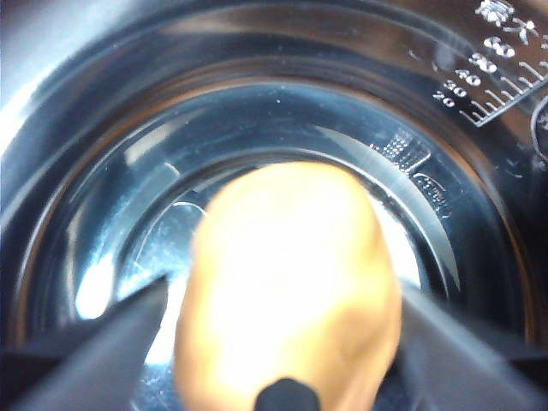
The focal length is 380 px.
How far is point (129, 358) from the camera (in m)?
0.111
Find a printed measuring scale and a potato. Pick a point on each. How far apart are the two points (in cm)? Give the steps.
Printed measuring scale: at (501, 60), depth ≈ 10.1 cm
Potato: at (287, 295), depth ≈ 9.3 cm
Offset across the image ≈ 8.2 cm
Depth offset = 10.1 − 9.3 = 0.8 cm
Total distance = √(offset across the image² + depth offset²) = √(8.2² + 0.8²) = 8.2 cm
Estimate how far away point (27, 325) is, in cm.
14.0
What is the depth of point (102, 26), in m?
0.101
